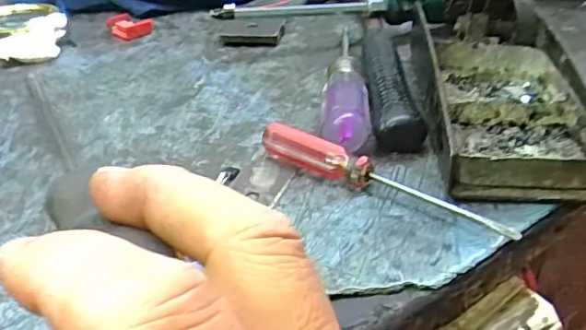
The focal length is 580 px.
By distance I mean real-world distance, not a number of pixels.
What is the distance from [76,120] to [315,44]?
17.0cm

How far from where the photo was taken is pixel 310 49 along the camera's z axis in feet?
1.290

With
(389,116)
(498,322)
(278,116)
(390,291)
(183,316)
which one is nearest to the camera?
(183,316)

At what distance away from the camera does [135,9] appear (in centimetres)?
46.0

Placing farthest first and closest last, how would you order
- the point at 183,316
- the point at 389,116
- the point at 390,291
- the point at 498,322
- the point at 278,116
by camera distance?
1. the point at 278,116
2. the point at 389,116
3. the point at 498,322
4. the point at 390,291
5. the point at 183,316

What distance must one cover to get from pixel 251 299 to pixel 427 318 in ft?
0.349

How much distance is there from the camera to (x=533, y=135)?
0.269 meters

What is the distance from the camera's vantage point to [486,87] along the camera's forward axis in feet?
1.012

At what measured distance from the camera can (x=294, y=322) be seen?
0.397ft

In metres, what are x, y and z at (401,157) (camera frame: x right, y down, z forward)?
(0.051, -0.004, 0.270)

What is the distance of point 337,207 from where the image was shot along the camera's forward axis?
0.786 ft

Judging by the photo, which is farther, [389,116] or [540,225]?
[389,116]

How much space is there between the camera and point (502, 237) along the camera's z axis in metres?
0.220

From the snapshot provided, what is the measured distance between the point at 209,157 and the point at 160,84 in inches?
3.84

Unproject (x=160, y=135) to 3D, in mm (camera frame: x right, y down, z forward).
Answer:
(-69, -16, 300)

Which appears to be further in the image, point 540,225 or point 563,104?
point 563,104

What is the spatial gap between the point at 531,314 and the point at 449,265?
0.043m

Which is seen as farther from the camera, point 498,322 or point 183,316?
point 498,322

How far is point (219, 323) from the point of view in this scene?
0.099 metres

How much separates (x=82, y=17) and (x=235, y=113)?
0.219 m

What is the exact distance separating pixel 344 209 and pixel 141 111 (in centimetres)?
14.4

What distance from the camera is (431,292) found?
200mm

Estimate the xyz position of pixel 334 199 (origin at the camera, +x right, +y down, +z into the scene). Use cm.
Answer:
(1.8, 1.5, 24.5)
